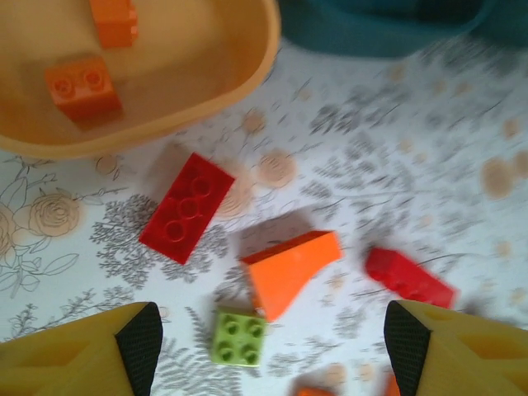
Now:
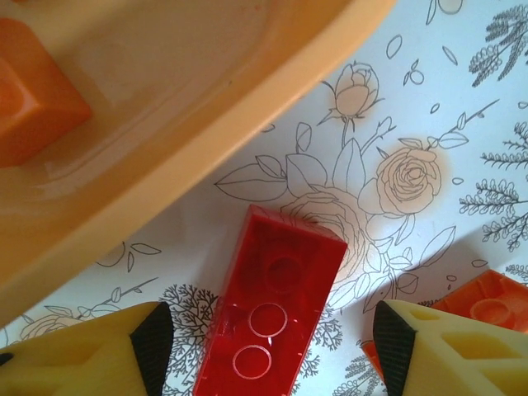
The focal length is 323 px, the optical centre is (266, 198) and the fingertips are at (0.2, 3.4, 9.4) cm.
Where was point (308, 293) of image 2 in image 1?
[211, 200]
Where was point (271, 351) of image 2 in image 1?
[185, 228]
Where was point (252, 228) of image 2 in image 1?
[192, 159]
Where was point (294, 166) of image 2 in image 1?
[218, 147]
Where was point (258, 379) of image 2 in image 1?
[175, 243]
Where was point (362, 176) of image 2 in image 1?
[252, 161]
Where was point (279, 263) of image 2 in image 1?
[200, 180]
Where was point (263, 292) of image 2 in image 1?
[188, 193]
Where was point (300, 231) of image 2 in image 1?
[214, 166]
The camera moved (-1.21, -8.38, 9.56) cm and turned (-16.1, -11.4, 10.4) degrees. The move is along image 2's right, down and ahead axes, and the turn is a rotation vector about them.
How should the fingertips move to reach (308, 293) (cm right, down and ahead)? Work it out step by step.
Match in image 1: (211, 200)
Lens distortion: small
With the camera's turn undone = (211, 200) rotated by (16.1, 11.4, -10.4) degrees = (268, 112)
Shift in y = 112 - 293 = -181 px
Pixels from centre = 112 - 198 = -86 px
Depth = (focal length · move down - pixels from centre · move ahead) / shift = (323 · (-8.38) - (-86) · 9.56) / (-181) = (-2706.74 - (-822.16)) / (-181) = -1884.58 / (-181) = 10.4 cm
Right of the camera = (x - centre x) · depth / focal length = (308 - 266) · 10.4 / 323 = 1.4 cm
Down from the camera = (y - centre y) · depth / focal length = (293 - 198) · 10.4 / 323 = 3.1 cm
Offset = (right, down, depth) - fingertips = (1.4, 3.1, 10.4) - (0.2, 3.4, 9.4) = (1.2, -0.3, 1.0) cm
Is that point where the fingertips would close? maybe
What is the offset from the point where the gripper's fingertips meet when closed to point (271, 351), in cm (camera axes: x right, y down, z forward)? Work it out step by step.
Match in image 1: (185, 228)
Lens distortion: small
With the camera's turn undone = (185, 228) rotated by (16.1, 11.4, -10.4) degrees = (249, 145)
Shift in y = 145 - 351 = -206 px
Pixels from centre = 145 - 198 = -53 px
Depth = (focal length · move down - pixels from centre · move ahead) / shift = (323 · (-8.38) - (-53) · 9.56) / (-206) = (-2706.74 - (-506.68)) / (-206) = -2200.06 / (-206) = 10.7 cm
Right of the camera = (x - centre x) · depth / focal length = (271 - 266) · 10.7 / 323 = 0.2 cm
Down from the camera = (y - centre y) · depth / focal length = (351 - 198) · 10.7 / 323 = 5.1 cm
Offset = (right, down, depth) - fingertips = (0.2, 5.1, 10.7) - (0.2, 3.4, 9.4) = (0.0, 1.7, 1.3) cm
Is that point where the fingertips would close? no
